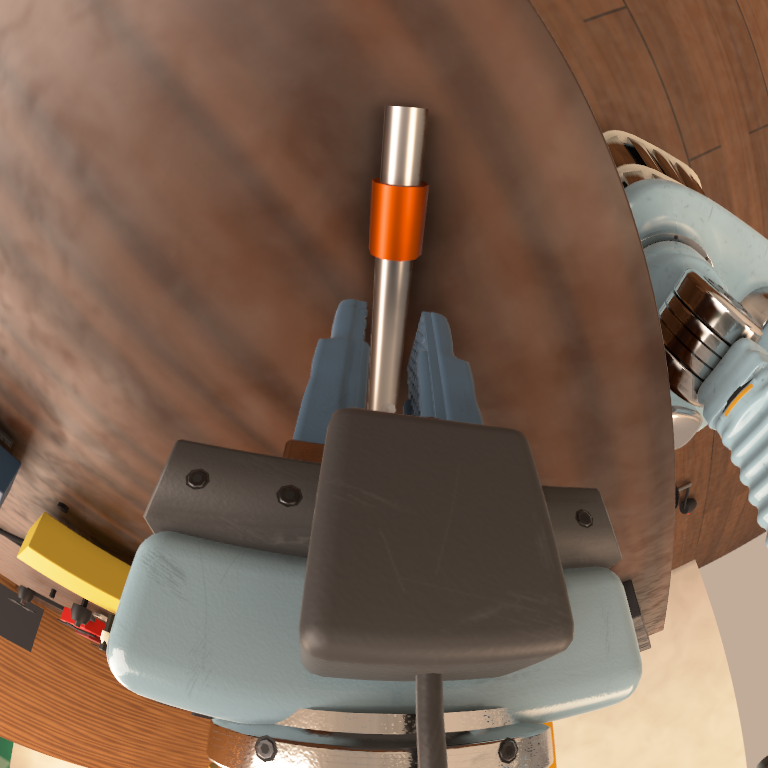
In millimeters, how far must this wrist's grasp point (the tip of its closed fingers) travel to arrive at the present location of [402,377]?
57

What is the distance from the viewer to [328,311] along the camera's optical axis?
18.5 centimetres

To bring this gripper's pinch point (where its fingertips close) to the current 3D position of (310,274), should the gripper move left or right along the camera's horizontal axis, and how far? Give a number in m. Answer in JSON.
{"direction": "left", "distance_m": 0.035}

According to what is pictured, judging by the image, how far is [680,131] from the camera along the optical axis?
662 mm

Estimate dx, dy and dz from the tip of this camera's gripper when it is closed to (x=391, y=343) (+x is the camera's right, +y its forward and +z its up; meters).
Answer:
(0.002, 0.021, -0.001)

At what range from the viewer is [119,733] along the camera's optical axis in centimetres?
179.1

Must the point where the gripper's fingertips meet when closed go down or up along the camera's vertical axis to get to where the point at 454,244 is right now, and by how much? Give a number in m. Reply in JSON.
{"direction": "up", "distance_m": 0.041}

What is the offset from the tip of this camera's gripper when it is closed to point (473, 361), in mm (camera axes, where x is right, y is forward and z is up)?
(45, 46, -8)

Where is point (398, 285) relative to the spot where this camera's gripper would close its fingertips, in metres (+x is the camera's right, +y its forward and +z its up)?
(0.004, 0.002, 0.021)

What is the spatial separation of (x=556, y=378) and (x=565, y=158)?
12.1 cm

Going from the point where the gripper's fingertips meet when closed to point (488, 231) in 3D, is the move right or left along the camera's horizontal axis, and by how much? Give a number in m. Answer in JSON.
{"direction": "right", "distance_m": 0.043}

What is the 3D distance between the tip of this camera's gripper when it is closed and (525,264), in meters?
0.073

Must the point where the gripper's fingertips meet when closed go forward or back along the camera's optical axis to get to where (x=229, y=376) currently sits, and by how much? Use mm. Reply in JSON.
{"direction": "forward", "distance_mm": 56}

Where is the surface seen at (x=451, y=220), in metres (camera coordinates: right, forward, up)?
(0.029, 0.155, 0.069)

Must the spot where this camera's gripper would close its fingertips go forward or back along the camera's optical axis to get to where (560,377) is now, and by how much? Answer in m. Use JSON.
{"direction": "forward", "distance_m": 0.052}

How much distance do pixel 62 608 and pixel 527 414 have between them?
1327 mm

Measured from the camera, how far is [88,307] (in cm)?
18.0

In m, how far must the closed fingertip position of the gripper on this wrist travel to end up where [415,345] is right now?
0.014

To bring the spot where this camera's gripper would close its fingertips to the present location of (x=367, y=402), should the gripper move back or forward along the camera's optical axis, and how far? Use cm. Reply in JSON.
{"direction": "forward", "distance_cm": 6.7}

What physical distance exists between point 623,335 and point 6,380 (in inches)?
17.67
